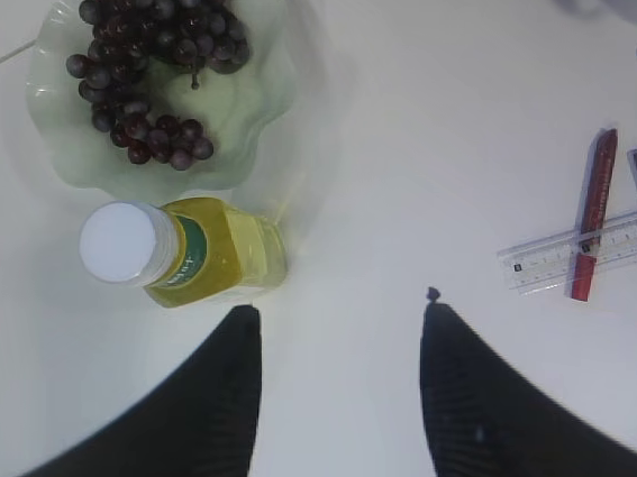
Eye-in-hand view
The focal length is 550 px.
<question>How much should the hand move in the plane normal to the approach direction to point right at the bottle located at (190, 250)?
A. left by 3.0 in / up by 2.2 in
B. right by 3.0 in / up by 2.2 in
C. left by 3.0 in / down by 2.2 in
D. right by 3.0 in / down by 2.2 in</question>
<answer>C</answer>
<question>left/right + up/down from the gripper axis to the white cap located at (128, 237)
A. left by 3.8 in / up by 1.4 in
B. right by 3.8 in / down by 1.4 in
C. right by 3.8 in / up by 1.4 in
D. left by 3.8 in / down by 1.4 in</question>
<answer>D</answer>
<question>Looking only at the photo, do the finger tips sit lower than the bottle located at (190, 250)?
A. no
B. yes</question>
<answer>B</answer>
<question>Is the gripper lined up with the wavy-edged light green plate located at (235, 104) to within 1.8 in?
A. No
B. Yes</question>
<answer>A</answer>
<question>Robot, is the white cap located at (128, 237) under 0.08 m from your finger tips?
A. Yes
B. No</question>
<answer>B</answer>
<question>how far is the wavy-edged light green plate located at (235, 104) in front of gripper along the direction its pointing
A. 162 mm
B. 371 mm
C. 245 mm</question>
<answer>B</answer>
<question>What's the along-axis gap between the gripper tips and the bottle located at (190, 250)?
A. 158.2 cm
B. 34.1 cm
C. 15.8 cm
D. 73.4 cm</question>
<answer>C</answer>
